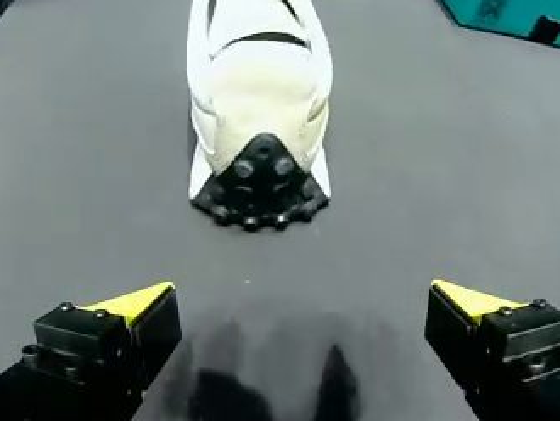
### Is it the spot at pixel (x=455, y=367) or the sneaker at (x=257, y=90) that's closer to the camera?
The spot at pixel (x=455, y=367).

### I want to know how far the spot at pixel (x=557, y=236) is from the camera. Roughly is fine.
243 mm.

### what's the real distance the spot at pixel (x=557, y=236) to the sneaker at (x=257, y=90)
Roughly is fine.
276 mm.

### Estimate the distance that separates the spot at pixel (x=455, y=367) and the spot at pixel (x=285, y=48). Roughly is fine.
144 mm.

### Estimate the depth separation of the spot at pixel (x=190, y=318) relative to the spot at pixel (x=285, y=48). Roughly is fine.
54 mm.

